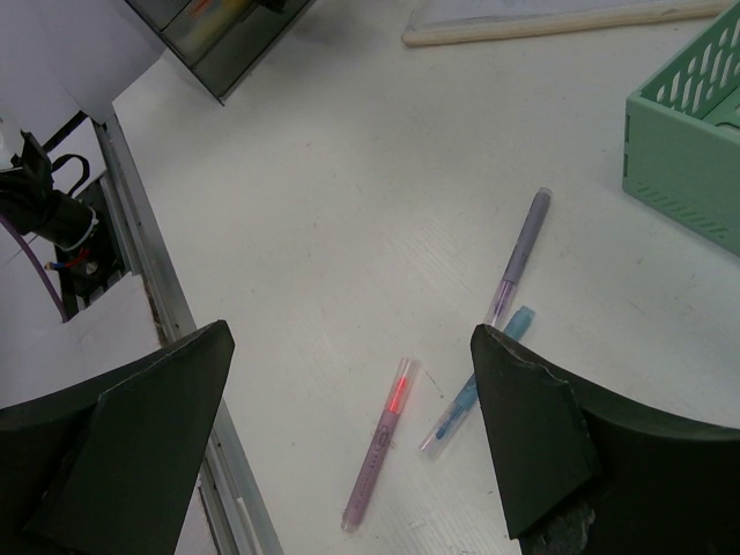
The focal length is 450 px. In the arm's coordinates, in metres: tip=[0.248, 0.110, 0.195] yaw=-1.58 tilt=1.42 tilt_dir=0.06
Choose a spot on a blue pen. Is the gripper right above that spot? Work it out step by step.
Blue pen: pixel (458, 409)
Spot straight below the gripper: (469, 437)
Gap right in the image ≈ -0.004 m
Gap up in the image ≈ 0.017 m
Image right, in the arm's axes = (cos(yaw), sin(yaw)) = (cos(-1.58), sin(-1.58)) = (-0.009, -1.000)
Image up, in the arm's axes = (-sin(yaw), cos(yaw)) = (1.000, -0.009)
Move = gap right × image right + gap up × image up = -0.004 × (-0.009, -1.000) + 0.017 × (1.000, -0.009) = (0.017, 0.004) m
New position = tip + move = (0.248, 0.110) + (0.017, 0.004) = (0.265, 0.114) m
Length of the move = √(0.017² + 0.004²) = 0.017 m
Lined up (within 0.02 m)? 0.017 < 0.02, so yes
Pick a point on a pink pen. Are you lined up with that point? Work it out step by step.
Pink pen: pixel (359, 502)
Spot straight below the gripper: (469, 437)
Gap right in the image ≈ -0.077 m
Gap up in the image ≈ -0.037 m
Image right, in the arm's axes = (cos(yaw), sin(yaw)) = (cos(-1.58), sin(-1.58)) = (-0.009, -1.000)
Image up, in the arm's axes = (-sin(yaw), cos(yaw)) = (1.000, -0.009)
Move = gap right × image right + gap up × image up = -0.077 × (-0.009, -1.000) + (-0.037) × (1.000, -0.009) = (-0.036, 0.077) m
New position = tip + move = (0.248, 0.110) + (-0.036, 0.077) = (0.212, 0.187) m
Length of the move = √((-0.036)² + 0.077²) = 0.085 m
Lined up (within 0.02 m)? 0.085 ≥ 0.02, so no
